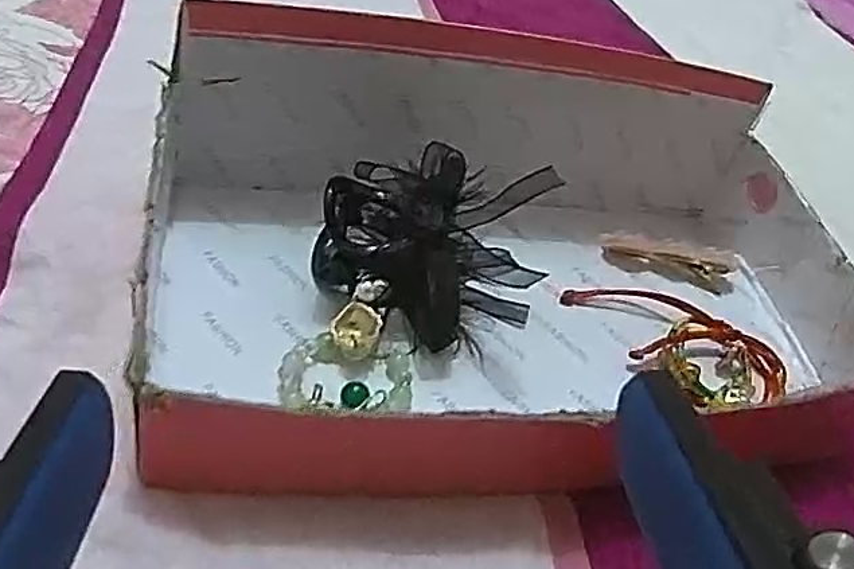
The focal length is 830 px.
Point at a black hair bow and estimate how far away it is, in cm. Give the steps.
Location: (394, 228)
Endpoints: (412, 329), (454, 148)
Size in the image = √((454 - 412)² + (329 - 148)²) = 186 px
Physical size ≈ 7.1 cm
Depth = focal length · physical size / size in the image = 830 · 7.1 / 186 = 31.7 cm
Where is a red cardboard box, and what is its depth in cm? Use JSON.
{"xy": [275, 94], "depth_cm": 33.7}
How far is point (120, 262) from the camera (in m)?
0.30
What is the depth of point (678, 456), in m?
0.09
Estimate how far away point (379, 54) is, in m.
0.33
